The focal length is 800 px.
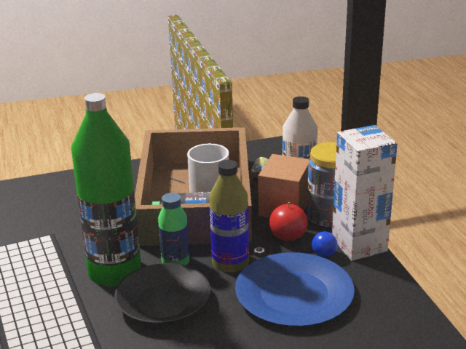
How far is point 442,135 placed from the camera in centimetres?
355.7

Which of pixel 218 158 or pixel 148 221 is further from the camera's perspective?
pixel 218 158

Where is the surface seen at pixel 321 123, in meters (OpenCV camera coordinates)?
(0.409, -0.234, 3.685)

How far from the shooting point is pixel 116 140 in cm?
117.7

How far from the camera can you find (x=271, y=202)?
142.8 centimetres

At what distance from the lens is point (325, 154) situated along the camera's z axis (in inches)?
53.77

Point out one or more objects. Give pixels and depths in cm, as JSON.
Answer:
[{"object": "bottle", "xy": [173, 230], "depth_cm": 128.0}]

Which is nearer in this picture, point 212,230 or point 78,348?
point 78,348

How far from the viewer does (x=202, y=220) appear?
1.354 m

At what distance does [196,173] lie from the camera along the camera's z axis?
1.455 m

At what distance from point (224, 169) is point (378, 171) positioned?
0.802ft

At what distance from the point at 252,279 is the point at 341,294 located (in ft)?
0.472

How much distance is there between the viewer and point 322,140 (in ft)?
11.607

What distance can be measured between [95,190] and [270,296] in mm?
317

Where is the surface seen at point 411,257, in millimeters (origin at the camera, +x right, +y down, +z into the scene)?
(615, 288, 2753)

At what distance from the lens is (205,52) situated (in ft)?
9.621

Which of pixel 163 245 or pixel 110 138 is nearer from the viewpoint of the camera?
pixel 110 138

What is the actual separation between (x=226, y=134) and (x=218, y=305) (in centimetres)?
46.1
